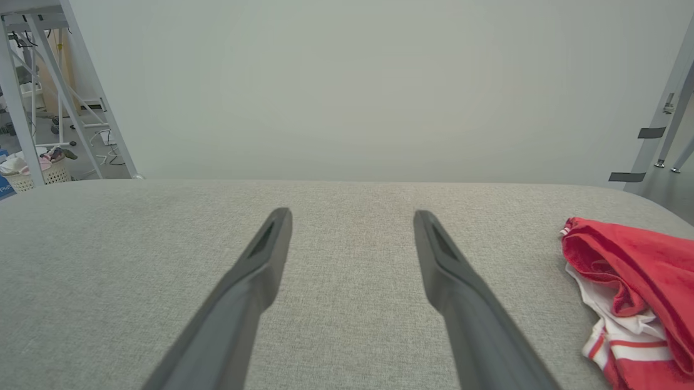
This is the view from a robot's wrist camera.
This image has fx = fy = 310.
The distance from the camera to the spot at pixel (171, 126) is 74 centimetres.
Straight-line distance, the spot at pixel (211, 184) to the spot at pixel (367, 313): 36 centimetres.
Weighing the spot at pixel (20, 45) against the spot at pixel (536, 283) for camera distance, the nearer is the spot at pixel (536, 283).
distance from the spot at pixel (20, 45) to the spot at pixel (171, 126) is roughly 242 centimetres
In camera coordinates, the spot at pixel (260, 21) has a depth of 58 centimetres.
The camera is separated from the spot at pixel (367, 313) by 25 centimetres.
